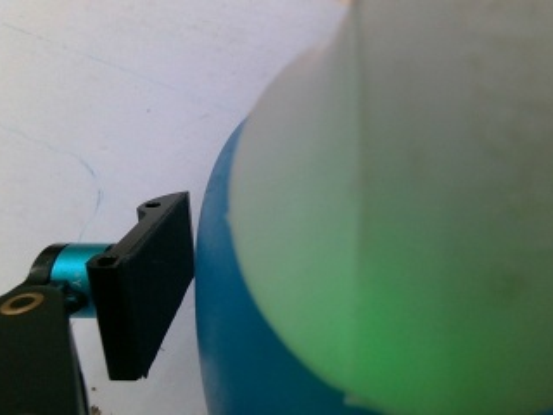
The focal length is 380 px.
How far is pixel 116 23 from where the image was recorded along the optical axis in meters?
0.287

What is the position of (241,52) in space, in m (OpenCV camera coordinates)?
(-0.025, -0.112, 0.272)

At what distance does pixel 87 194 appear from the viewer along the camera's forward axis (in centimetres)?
23.7

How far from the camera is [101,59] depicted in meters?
0.275

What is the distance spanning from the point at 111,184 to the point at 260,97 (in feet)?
0.359

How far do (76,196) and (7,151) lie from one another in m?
0.061

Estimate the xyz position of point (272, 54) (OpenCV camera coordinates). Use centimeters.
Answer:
(-0.3, -11.0, 27.0)

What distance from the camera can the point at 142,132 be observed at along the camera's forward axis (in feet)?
0.826

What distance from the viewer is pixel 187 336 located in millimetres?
205

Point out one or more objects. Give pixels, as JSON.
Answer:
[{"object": "blurred cap", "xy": [444, 199]}]

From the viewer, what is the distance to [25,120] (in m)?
0.259

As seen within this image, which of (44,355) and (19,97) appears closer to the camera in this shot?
(44,355)

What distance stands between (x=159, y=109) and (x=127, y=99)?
2.5 centimetres

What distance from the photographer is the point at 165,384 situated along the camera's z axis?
19.7 centimetres

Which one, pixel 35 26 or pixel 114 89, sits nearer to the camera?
pixel 114 89

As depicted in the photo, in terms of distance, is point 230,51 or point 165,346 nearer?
point 165,346

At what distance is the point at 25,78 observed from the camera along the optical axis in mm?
271

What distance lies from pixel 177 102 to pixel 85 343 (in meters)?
0.158
